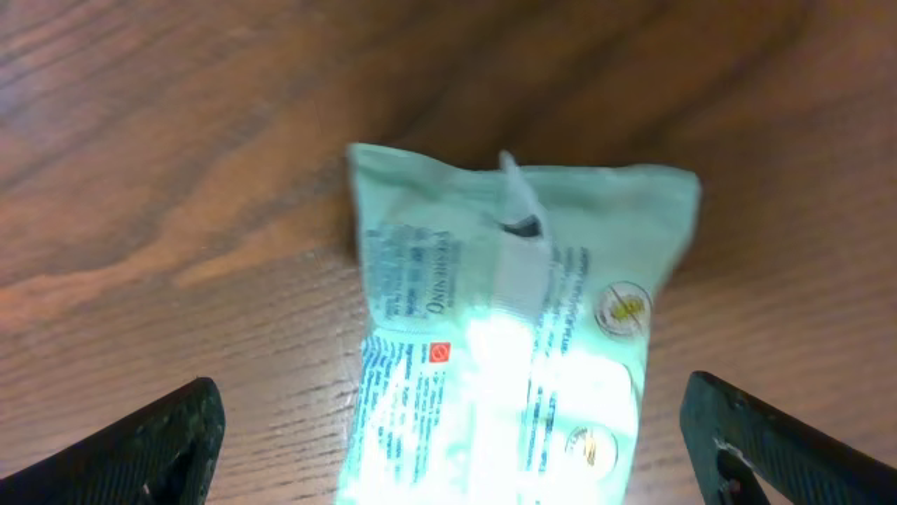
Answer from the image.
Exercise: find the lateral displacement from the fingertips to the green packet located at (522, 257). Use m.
About 0.018 metres right.
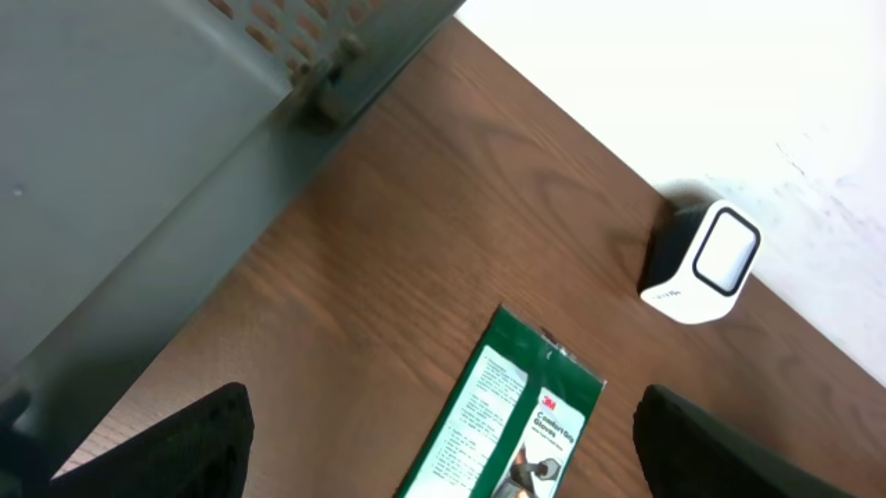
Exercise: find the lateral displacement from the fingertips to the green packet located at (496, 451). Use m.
About 0.044 metres right.
